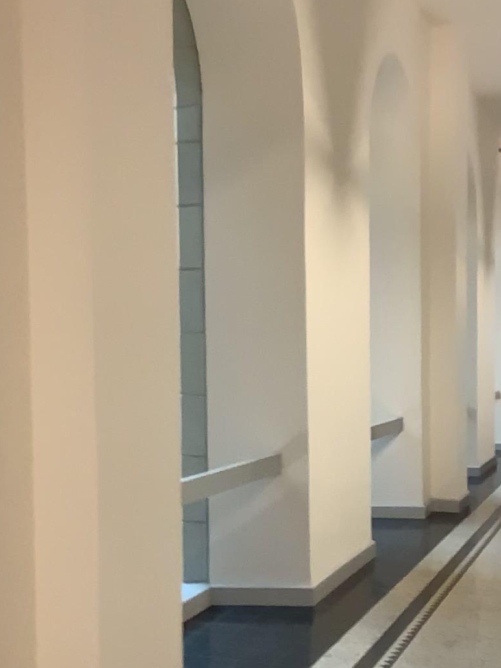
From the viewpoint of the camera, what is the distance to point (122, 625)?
11.5ft

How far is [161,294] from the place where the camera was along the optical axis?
12.5ft

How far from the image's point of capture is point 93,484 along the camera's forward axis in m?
3.41

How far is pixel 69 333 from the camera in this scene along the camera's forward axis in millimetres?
3424

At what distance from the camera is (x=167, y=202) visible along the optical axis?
3.94 metres

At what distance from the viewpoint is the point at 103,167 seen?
3446mm

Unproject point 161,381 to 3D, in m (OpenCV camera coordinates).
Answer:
(-0.33, 0.18, 3.83)

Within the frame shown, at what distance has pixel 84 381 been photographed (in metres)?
3.41

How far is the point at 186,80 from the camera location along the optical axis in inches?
160

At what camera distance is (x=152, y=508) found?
12.3ft
